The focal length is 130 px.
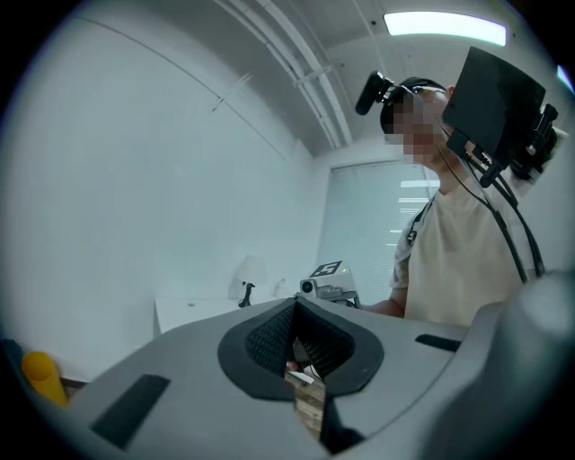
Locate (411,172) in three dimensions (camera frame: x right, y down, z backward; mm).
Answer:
(1276, -624, -1134)

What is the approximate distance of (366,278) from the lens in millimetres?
1143

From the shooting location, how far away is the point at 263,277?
3.018ft

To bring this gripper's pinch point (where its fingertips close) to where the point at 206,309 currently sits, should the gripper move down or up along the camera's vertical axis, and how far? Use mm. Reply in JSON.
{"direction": "down", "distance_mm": 399}

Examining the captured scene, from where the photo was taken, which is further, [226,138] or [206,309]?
[226,138]

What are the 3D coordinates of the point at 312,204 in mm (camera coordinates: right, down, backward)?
(230, -326, -1668)

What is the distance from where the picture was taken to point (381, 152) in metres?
1.359

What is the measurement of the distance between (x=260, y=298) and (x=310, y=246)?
0.758 m

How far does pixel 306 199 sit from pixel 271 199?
60.2 cm

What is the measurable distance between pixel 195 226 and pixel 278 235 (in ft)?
2.436

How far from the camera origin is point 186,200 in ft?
2.319

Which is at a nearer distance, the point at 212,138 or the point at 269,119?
the point at 212,138

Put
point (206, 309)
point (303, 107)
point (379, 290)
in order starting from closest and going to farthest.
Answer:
point (206, 309) → point (379, 290) → point (303, 107)

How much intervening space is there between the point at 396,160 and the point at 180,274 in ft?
7.313

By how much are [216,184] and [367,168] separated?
1.590m

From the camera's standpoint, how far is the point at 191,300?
26.58 inches

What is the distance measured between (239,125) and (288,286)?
1661 mm

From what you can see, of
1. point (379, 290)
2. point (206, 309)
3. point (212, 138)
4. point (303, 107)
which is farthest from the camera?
point (303, 107)

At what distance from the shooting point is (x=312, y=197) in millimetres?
1700

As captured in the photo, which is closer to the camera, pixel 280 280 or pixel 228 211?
pixel 228 211

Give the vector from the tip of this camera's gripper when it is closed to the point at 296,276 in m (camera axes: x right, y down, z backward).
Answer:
(0.028, 0.460, -1.371)

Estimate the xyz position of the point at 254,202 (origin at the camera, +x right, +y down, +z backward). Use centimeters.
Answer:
(-33.0, -23.7, -111.7)

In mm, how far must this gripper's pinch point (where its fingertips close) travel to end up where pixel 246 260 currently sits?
880

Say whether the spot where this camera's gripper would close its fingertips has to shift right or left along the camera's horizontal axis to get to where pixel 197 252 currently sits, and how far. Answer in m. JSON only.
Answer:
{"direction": "left", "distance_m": 0.627}

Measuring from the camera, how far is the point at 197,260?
762 mm

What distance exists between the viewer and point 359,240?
1.278 meters

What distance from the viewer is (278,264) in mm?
1339
